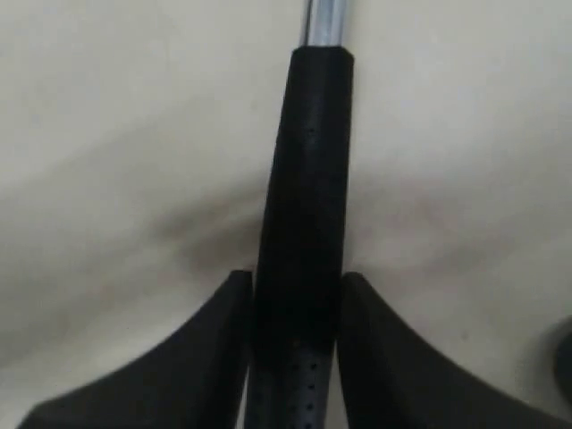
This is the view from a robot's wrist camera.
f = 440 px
the spot at pixel 191,296 depth (from camera):
135 millimetres
distance from camera to the spot at pixel 461,185:
121 millimetres
the spot at pixel 239,128 depth from viewpoint:
132 millimetres
the spot at pixel 360,160 camera range:
126 millimetres
depth to the spot at pixel 370,274:
126 millimetres
measured distance the spot at pixel 360,160 to the spot at pixel 461,185:
28 millimetres
depth of the spot at pixel 34,334:
145 millimetres
straight-line distance the spot at pixel 351,102 to the spot at pixel 239,128:
34 millimetres
